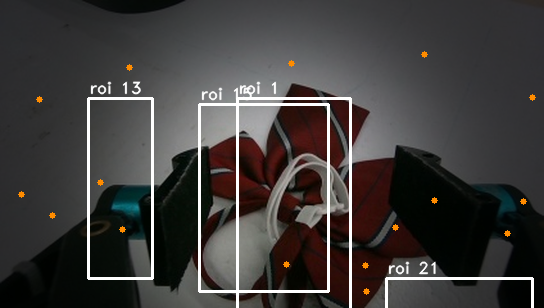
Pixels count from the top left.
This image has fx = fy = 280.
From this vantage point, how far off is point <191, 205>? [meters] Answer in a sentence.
Point <191, 205> has a depth from the camera of 0.083 m.

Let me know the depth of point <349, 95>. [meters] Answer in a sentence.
Measured from the camera, point <349, 95> is 0.221 m away.

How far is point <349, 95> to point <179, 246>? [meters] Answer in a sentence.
The distance separating point <349, 95> and point <179, 246> is roughly 0.185 m.

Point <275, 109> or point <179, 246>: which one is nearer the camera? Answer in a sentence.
In the depth comparison of point <275, 109> and point <179, 246>, the closer one is point <179, 246>.

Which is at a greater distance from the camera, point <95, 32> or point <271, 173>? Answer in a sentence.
Between point <95, 32> and point <271, 173>, the object deeper in the scene is point <95, 32>.

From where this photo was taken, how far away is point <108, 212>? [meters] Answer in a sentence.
Point <108, 212> lies at roughly 0.072 m from the camera.

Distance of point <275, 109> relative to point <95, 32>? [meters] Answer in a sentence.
The real-world distance between point <95, 32> and point <275, 109> is approximately 0.210 m.

